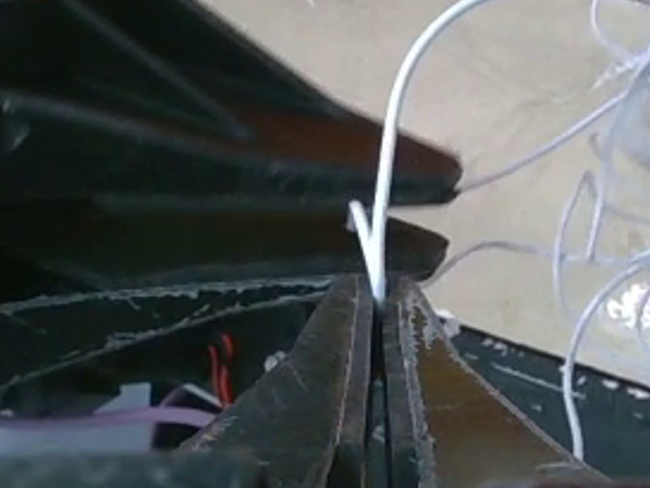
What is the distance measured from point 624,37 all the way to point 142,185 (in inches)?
10.26

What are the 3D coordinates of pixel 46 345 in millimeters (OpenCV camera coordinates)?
(-46, 17, 162)

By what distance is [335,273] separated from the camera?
0.17 metres

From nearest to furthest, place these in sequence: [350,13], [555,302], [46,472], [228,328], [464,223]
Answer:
[46,472], [555,302], [464,223], [350,13], [228,328]

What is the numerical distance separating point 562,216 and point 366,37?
146mm

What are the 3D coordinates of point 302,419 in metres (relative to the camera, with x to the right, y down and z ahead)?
(-0.002, 0.016, 0.090)

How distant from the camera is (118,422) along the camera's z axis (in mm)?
586

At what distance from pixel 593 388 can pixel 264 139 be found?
248 mm

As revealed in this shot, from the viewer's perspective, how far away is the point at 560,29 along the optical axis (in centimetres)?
37.9

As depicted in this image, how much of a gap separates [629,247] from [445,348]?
269 mm

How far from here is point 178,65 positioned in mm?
187

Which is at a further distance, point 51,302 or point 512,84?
point 512,84

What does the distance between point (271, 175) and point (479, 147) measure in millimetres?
268

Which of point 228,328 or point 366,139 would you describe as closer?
point 366,139

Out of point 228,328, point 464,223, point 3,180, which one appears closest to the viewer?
point 3,180

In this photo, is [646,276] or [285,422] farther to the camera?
[646,276]

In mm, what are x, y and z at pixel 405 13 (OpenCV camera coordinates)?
(39, -111, 445)

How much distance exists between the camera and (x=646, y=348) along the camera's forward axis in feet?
1.16

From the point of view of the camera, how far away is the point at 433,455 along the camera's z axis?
8.0cm

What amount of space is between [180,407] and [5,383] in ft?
1.42

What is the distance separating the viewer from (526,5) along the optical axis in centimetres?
39.1

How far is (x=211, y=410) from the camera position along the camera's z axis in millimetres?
571

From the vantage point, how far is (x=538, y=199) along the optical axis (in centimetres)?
38.9
